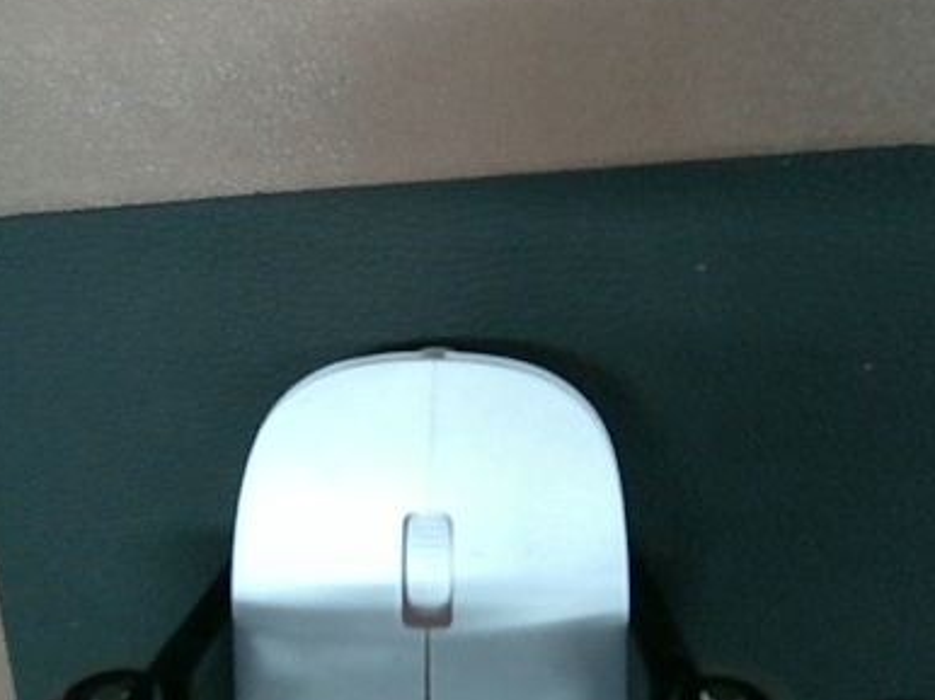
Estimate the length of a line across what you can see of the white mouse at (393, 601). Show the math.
True size ≈ 5.8 cm
Edge pixels: (231, 601), (631, 601)
Size in pixels = 631 − 231 = 400 px
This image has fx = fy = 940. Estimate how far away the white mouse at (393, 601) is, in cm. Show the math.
Depth = focal length × true size / size in pixels = 940 × 5.8 / 400 = 13.6 cm
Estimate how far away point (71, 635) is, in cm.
16.2
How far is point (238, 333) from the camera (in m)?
0.150
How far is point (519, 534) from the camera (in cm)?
13.4
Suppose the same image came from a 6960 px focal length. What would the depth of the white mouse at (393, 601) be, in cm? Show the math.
Depth = focal length × true size / size in pixels = 6960 × 5.8 / 400 = 100.9 cm
